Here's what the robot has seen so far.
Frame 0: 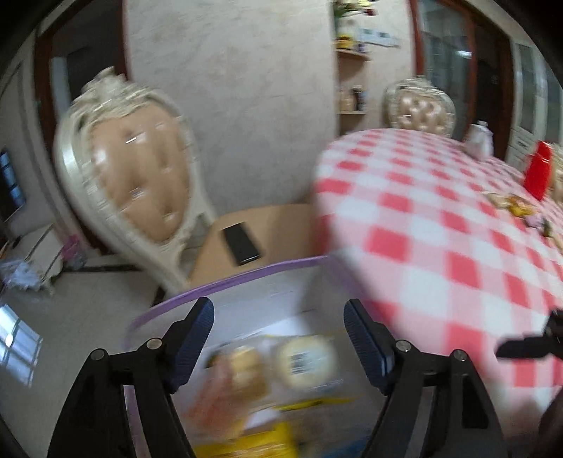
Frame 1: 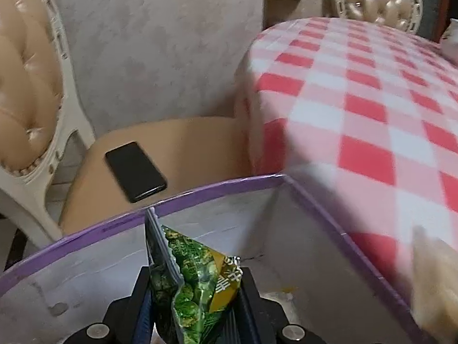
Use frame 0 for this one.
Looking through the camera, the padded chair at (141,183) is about 40 centimeters away.
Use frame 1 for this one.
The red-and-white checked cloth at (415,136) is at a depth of 25 centimeters.
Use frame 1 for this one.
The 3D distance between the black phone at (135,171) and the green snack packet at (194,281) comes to 50 centimeters.
